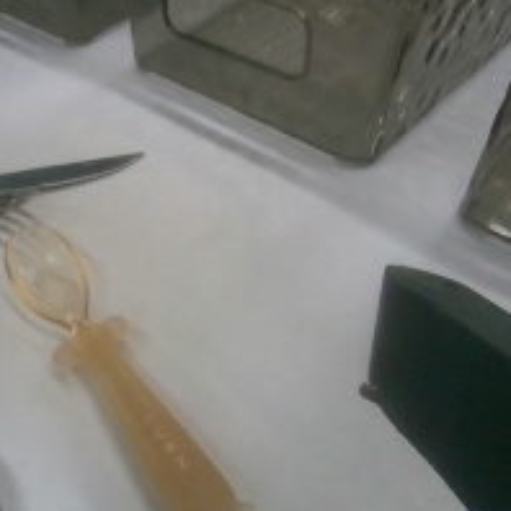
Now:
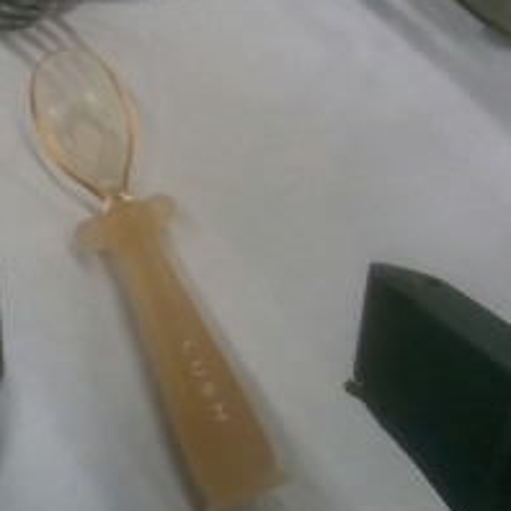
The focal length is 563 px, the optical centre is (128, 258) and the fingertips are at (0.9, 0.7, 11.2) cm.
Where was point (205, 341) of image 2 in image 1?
[162, 414]
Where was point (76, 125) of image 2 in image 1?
[43, 280]
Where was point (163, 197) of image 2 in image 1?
[116, 318]
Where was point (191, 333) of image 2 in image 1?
[151, 410]
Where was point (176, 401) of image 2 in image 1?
[148, 465]
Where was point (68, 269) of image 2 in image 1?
[51, 388]
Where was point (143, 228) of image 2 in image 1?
[104, 343]
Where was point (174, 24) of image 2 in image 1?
[107, 198]
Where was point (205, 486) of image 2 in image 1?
out of view
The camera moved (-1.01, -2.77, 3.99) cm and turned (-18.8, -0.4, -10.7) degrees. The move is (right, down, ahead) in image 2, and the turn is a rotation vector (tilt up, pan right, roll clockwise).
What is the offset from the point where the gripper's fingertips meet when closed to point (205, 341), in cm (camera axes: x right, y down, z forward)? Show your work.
Same point in image 1: (162, 414)
Lens distortion: small
Without the rotation = (162, 414) rotated by (18.8, 0.4, 10.7) degrees = (153, 230)
Shift in y = 230 - 341 = -111 px
Pixels from centre = 230 - 258 = -28 px
Depth = (focal length * move down - pixels from centre * move ahead) / shift = (563 * (-2.77) - (-28) * 3.99) / (-111) = (-1559.51 - (-111.72)) / (-111) = -1447.79 / (-111) = 13.0 cm
Right of the camera = (x - centre x) * depth / focal length = (205 - 128) * 13.0 / 563 = 1.8 cm
Down from the camera = (y - centre y) * depth / focal length = (341 - 258) * 13.0 / 563 = 1.9 cm
From the fingertips = (right, down, depth) - fingertips = (1.8, 1.9, 13.0) - (0.9, 0.7, 11.2) = (0.9, 1.2, 1.8) cm
Between the fingers? maybe
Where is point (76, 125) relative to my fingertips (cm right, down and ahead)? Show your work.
Same point in image 1: (43, 280)
Lens distortion: small
Without the rotation = (43, 280) rotated by (18.8, 0.4, 10.7) degrees = (58, 75)
Shift in y = 75 - 125 = -50 px
Pixels from centre = 75 - 258 = -183 px
Depth = (focal length * move down - pixels from centre * move ahead) / shift = (563 * (-2.77) - (-183) * 3.99) / (-50) = (-1559.51 - (-730.17)) / (-50) = -829.34 / (-50) = 16.6 cm
Right of the camera = (x - centre x) * depth / focal length = (76 - 128) * 16.6 / 563 = -1.5 cm
Down from the camera = (y - centre y) * depth / focal length = (125 - 258) * 16.6 / 563 = -3.9 cm
From the fingertips = (right, down, depth) - fingertips = (-1.5, -3.9, 16.6) - (0.9, 0.7, 11.2) = (-2.4, -4.6, 5.4) cm
Between the fingers? no
